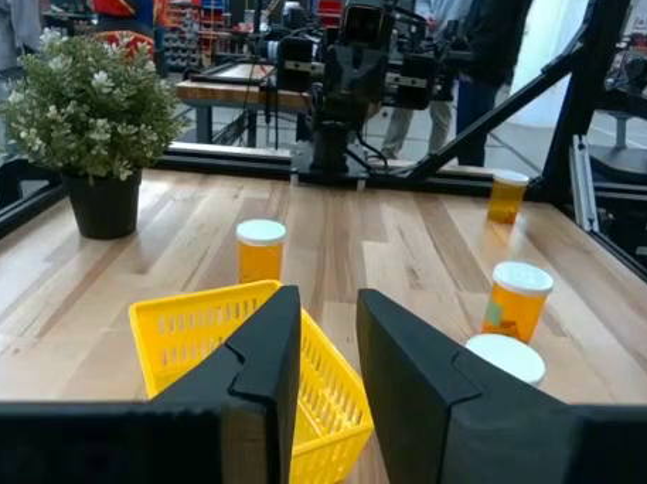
1. Suppose a toy car drives from the white cap @ (x=501, y=350) straight to the photo's right side. Does it have to cross the middle of the photo?
no
2. If grasping right here misses the white cap @ (x=501, y=350), should the retry be further to the left or right in the camera view?
right
